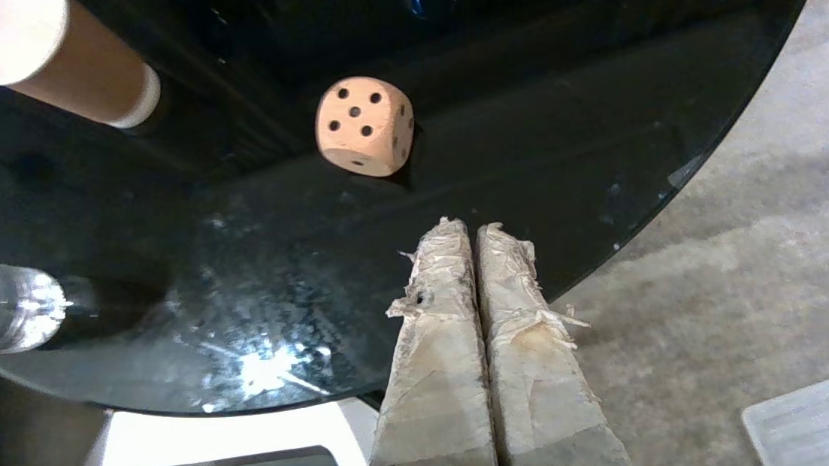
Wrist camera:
Question: Which side of the image centre has room free of the brown paper cup, right or left?
Answer: Right.

Question: Viewing this photo the right way up, on which side of the brown paper cup does the die located at (x=365, y=113) appear: left or right?
Answer: Right.

